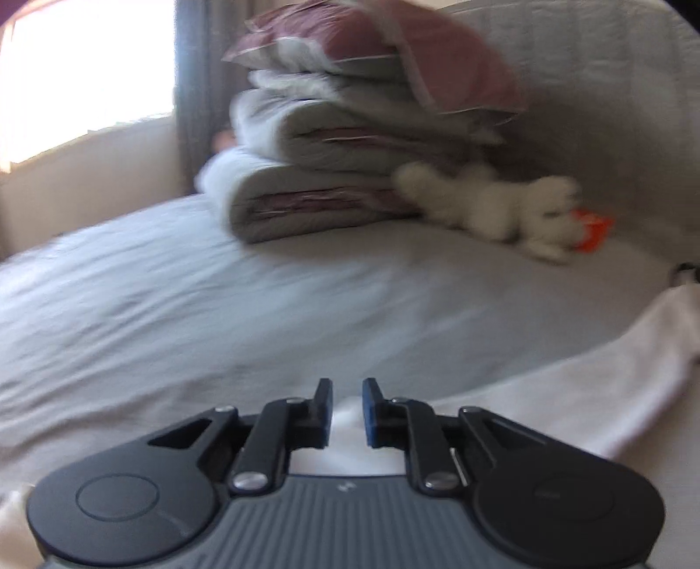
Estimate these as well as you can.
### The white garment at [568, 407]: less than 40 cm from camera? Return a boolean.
True

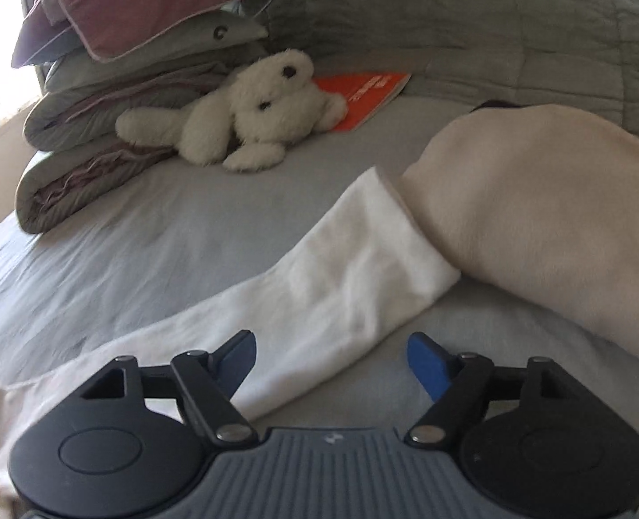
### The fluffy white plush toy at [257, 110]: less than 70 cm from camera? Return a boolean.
True

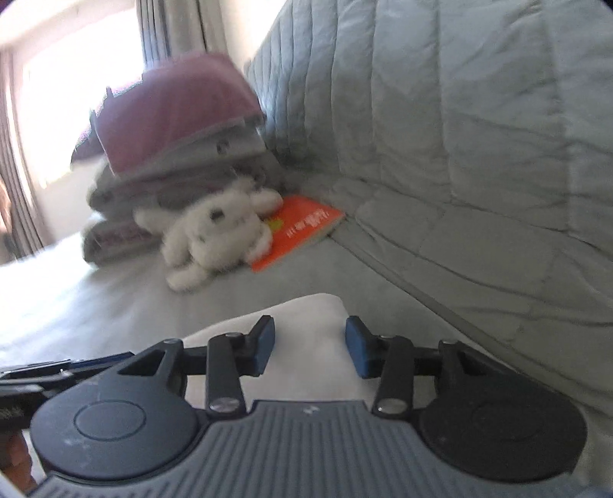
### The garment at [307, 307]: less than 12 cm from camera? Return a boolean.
False

